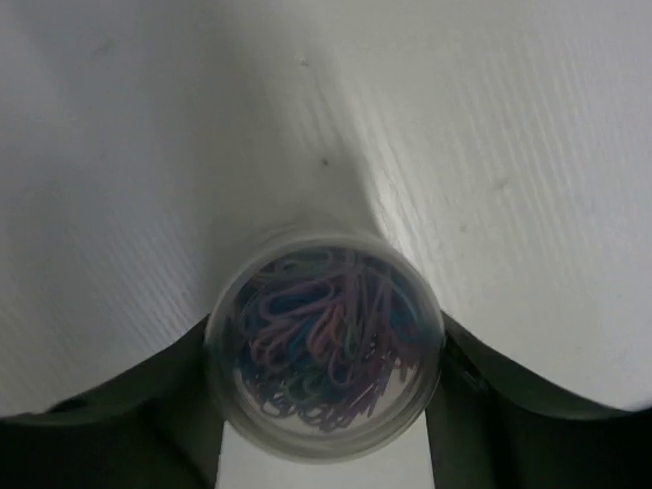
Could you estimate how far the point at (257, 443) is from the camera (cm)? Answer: 11.4
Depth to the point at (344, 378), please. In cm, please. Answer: 11.6
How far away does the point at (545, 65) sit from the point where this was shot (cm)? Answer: 14.6
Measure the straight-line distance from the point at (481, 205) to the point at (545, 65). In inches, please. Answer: 1.9
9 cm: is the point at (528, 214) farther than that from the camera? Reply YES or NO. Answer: YES
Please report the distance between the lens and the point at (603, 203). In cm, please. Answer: 16.3
